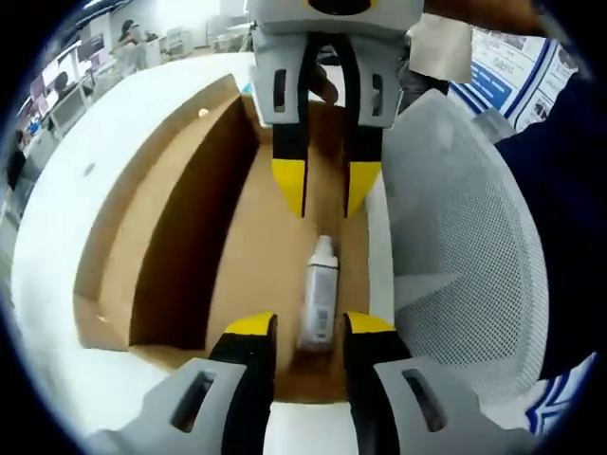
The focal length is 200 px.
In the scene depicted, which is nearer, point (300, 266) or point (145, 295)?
point (145, 295)

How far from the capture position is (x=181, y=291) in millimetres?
147

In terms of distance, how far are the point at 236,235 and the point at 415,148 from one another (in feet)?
0.950

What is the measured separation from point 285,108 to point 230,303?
0.579 ft

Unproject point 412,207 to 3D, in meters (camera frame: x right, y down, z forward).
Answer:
(0.145, -0.027, 0.260)

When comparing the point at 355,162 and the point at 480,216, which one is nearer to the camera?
the point at 355,162

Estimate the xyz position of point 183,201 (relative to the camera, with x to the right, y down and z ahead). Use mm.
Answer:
(-110, -21, 147)

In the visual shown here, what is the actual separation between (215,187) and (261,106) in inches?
5.10

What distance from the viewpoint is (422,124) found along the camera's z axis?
263mm

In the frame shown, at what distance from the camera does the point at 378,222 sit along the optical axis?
0.255 m

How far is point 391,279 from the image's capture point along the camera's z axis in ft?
0.723

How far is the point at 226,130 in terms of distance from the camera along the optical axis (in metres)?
0.197

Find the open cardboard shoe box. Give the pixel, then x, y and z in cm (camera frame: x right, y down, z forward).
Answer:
[180,218], at (-11.1, -0.6, 14.5)

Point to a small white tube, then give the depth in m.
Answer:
[320, 296], 0.169 m

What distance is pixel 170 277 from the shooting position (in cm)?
13.2

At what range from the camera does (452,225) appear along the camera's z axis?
0.665 ft

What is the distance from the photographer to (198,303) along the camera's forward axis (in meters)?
0.169

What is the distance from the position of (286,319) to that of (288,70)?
0.203m

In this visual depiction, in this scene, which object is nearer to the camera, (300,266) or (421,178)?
(300,266)
